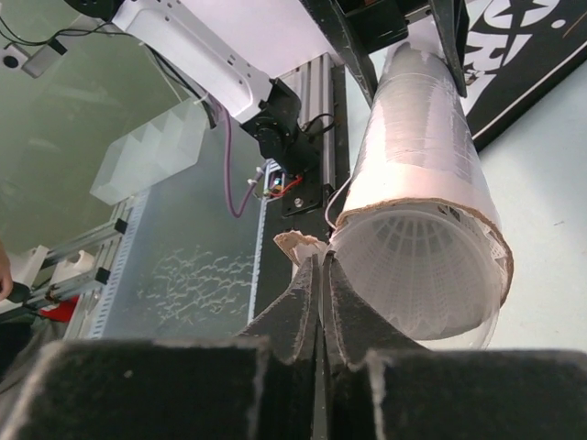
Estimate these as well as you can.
Depth ordering question: the spot at pixel (237, 320) in front of the spot at pixel (81, 269) relative to the camera?
a. No
b. Yes
b. Yes
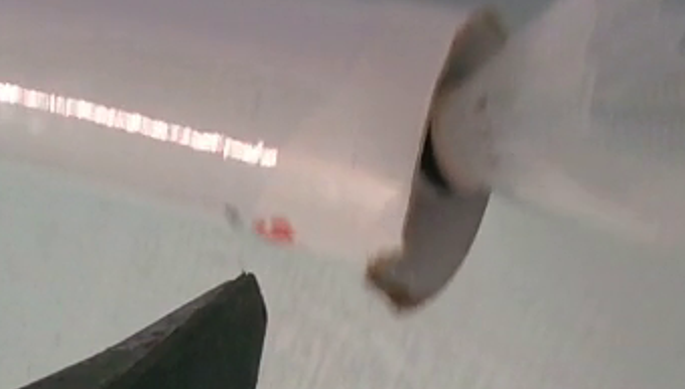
Depth ordering question: the spot at pixel (43, 111) in front of the spot at pixel (156, 224) relative to the camera?
a. Yes
b. No
a. Yes
